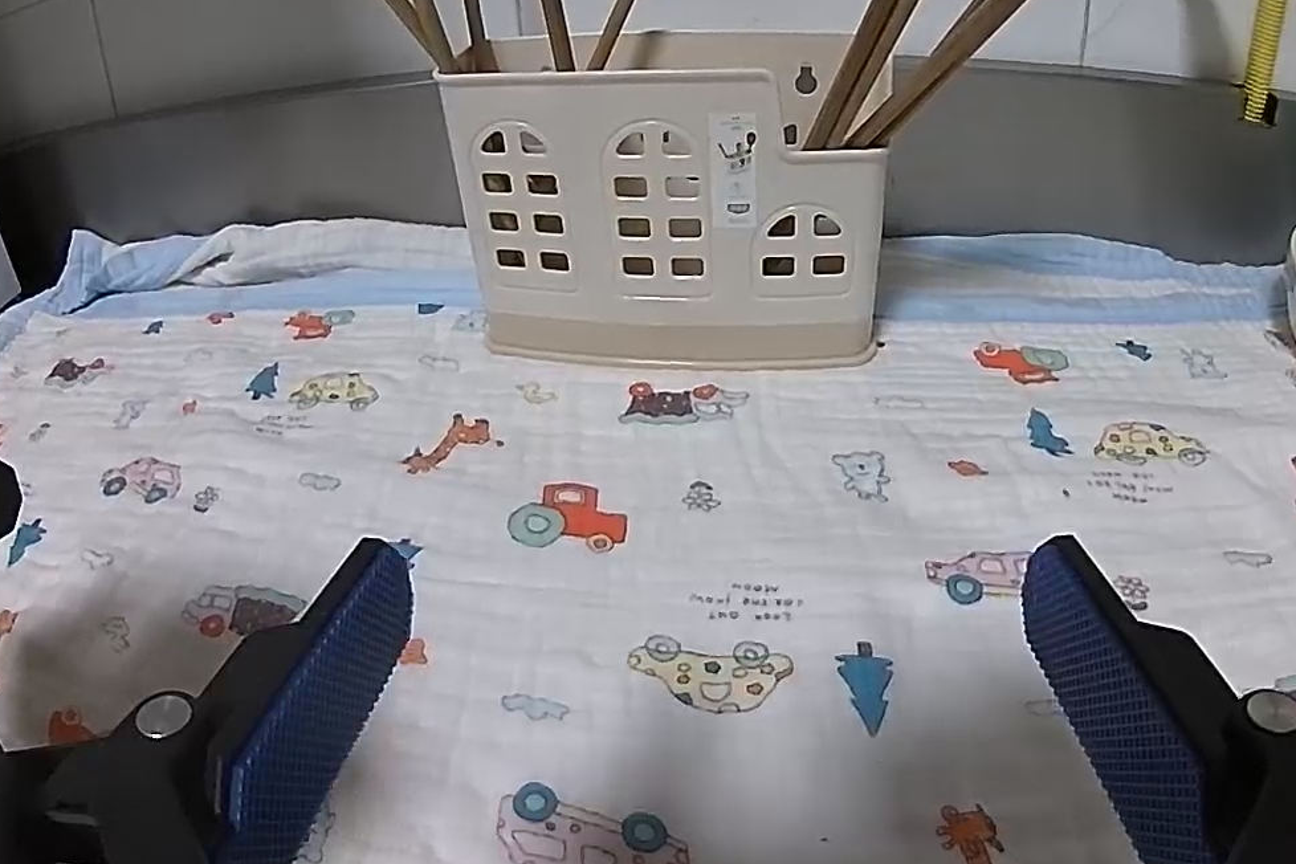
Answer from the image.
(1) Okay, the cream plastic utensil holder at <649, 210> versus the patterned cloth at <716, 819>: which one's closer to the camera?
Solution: The patterned cloth is closest.
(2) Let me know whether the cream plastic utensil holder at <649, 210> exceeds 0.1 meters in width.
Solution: yes
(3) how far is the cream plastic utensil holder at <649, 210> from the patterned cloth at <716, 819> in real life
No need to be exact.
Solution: 9 inches or so.
